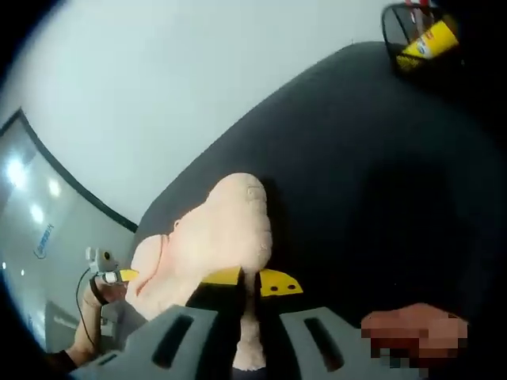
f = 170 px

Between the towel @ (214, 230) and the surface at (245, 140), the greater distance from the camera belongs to the surface at (245, 140).
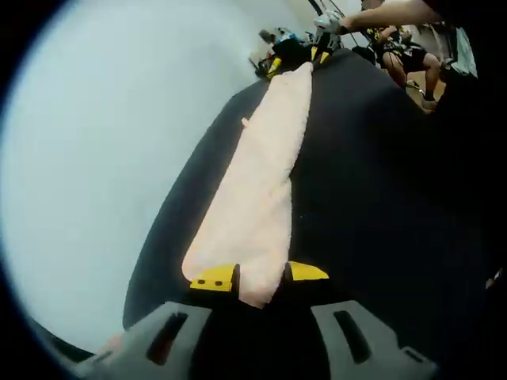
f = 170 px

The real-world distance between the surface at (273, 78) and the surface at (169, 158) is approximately twenty inches.
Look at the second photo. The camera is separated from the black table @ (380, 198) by five inches.
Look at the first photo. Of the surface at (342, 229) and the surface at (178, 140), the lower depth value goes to the surface at (342, 229).
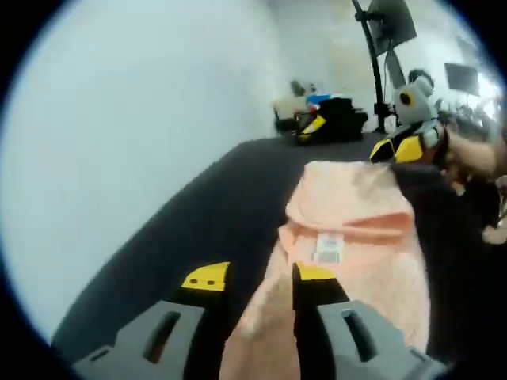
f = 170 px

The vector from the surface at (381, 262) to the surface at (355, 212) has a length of three inches.
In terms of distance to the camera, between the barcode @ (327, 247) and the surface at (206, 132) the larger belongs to the surface at (206, 132).
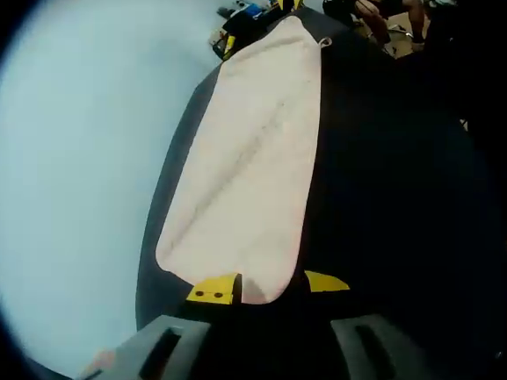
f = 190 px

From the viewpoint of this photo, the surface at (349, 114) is six inches away.
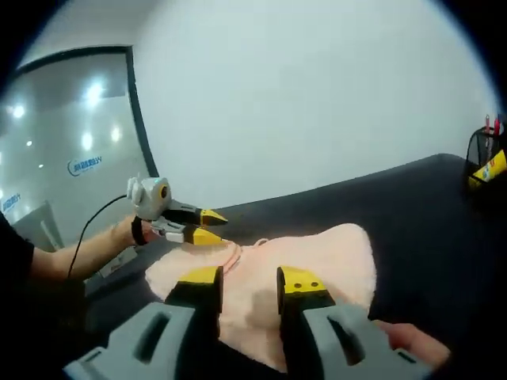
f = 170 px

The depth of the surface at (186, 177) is thirty-three inches.
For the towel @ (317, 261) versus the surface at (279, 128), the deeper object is the surface at (279, 128).
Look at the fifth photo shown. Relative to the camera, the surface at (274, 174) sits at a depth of twenty-three inches.
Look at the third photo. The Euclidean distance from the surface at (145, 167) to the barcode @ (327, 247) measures sixteen inches.
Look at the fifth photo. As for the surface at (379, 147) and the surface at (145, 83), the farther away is the surface at (145, 83).
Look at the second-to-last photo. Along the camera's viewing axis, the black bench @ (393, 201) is four inches out.
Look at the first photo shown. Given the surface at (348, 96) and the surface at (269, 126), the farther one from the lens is the surface at (269, 126).
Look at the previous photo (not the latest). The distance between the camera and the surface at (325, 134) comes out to six inches.
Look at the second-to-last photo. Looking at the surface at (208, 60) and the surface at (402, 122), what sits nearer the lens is the surface at (402, 122).
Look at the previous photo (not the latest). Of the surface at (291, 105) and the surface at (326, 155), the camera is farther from the surface at (291, 105).
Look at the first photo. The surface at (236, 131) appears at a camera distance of fifteen inches.
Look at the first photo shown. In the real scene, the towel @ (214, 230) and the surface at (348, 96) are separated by nine inches, point to point.
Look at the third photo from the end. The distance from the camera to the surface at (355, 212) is seven inches.
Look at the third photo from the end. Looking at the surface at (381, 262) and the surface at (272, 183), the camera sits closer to the surface at (381, 262).
